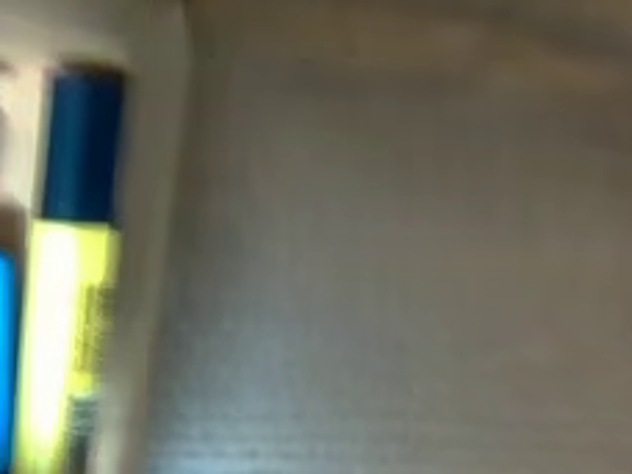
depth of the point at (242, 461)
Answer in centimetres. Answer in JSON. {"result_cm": 22.3}
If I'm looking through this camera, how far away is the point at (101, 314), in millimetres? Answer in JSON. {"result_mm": 197}
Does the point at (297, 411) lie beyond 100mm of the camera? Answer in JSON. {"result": true}
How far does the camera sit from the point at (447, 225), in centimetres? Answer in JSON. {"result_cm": 22.6}
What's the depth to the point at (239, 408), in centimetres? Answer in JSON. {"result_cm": 22.2}
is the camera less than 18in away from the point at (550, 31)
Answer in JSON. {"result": true}
